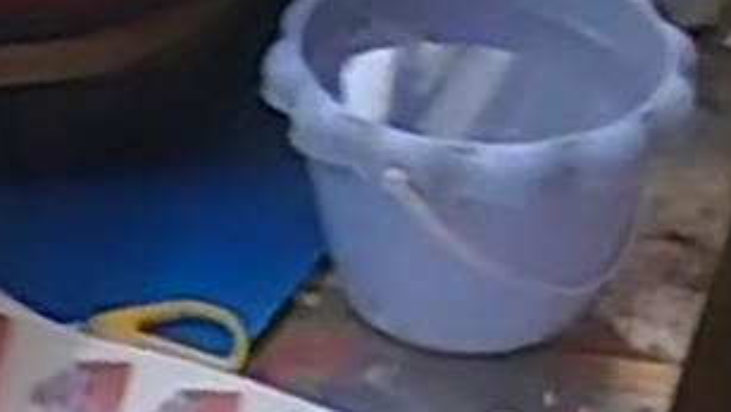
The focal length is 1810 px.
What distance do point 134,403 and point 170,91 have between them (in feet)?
0.547

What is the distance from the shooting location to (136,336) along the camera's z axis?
0.718 metres

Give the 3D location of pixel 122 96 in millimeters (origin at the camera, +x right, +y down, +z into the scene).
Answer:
(-107, -48, 795)

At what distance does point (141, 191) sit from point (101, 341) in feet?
0.440

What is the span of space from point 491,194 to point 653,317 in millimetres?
150

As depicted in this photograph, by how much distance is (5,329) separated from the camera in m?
0.708

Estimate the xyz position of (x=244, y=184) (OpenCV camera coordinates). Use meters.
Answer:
(-0.057, -0.010, 0.846)

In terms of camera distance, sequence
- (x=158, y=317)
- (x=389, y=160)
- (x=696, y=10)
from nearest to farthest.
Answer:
(x=389, y=160) → (x=158, y=317) → (x=696, y=10)

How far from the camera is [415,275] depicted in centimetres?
73.4

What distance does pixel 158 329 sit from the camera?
724mm

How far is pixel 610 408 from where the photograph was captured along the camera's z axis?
27.71 inches

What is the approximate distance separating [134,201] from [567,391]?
0.235 metres

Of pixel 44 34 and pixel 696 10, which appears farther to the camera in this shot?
pixel 696 10

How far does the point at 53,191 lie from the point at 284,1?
5.59 inches

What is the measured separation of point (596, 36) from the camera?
2.526ft

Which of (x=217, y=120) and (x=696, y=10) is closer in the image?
(x=217, y=120)

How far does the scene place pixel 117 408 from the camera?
0.693 m

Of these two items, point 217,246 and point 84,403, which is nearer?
point 84,403

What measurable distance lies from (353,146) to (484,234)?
0.188 ft

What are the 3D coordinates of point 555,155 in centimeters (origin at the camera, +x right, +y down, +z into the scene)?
(6.7, -1.8, 63.7)

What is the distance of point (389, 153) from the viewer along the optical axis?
2.137 feet

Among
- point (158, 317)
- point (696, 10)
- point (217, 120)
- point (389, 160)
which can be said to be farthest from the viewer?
point (696, 10)

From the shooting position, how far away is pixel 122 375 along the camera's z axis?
0.704 m
